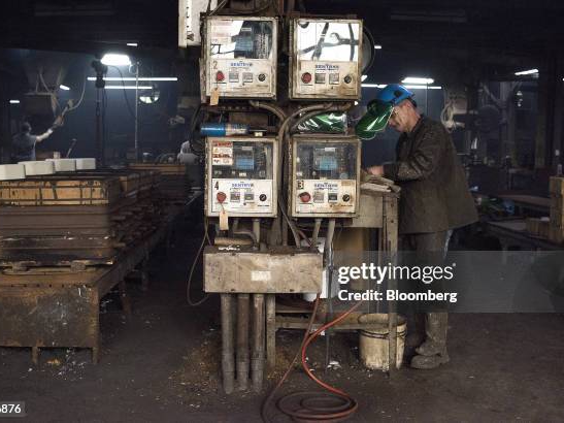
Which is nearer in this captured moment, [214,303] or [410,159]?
[410,159]

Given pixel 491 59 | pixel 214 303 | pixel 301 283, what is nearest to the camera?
pixel 301 283

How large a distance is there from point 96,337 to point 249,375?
1.07 metres

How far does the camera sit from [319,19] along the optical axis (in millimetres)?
3818

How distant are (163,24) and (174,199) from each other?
3146mm

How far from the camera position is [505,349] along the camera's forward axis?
4795mm

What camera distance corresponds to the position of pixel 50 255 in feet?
15.0

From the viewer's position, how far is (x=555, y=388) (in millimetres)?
3991

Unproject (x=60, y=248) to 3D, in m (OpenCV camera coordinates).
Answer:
(-1.57, 0.26, 4.57)

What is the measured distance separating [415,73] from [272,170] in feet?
38.2

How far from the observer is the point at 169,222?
805 centimetres

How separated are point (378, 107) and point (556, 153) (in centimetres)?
850

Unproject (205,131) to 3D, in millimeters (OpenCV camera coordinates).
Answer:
(-460, -481, 3910)

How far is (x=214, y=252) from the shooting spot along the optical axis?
367 centimetres

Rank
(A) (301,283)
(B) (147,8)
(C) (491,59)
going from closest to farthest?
(A) (301,283) → (B) (147,8) → (C) (491,59)

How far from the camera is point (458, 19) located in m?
10.1

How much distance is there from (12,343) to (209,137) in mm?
1903

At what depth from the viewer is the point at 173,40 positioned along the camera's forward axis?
37.7ft

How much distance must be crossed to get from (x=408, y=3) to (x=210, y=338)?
267 inches

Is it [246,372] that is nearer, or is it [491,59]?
[246,372]

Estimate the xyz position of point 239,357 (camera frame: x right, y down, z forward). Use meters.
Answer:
(-0.25, 0.87, 3.86)

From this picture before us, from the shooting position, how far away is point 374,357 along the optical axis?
168 inches

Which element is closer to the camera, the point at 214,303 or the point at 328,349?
the point at 328,349
